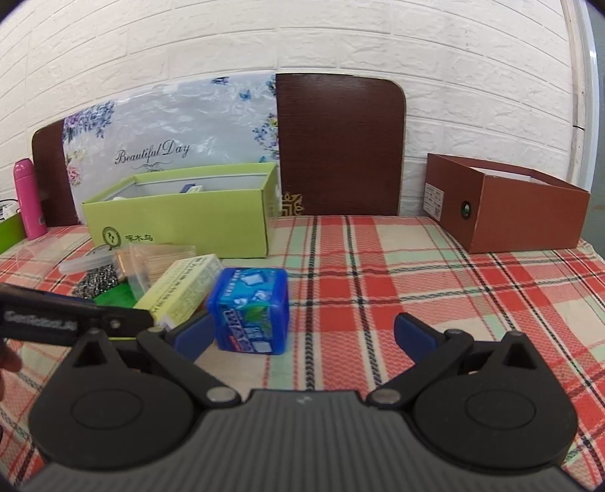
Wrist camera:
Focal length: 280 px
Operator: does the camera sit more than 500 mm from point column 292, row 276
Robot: No.
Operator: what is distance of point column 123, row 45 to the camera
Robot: 366 mm.
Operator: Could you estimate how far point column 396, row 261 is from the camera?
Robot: 332 mm.
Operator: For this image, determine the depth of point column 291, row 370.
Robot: 201 mm.
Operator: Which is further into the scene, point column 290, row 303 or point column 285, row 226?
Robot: Point column 285, row 226.
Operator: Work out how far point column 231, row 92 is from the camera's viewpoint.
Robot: 402 mm.
